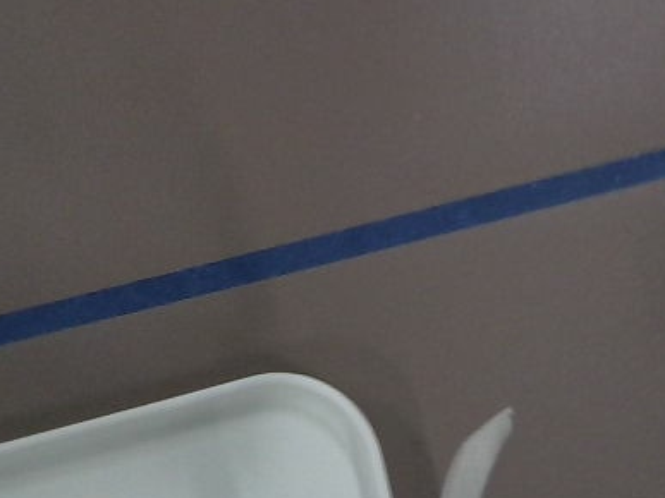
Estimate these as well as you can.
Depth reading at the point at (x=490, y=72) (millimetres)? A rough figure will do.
269 millimetres.
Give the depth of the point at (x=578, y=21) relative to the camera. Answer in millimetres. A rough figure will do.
270 millimetres.
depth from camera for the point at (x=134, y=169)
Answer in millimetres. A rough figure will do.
273 millimetres.
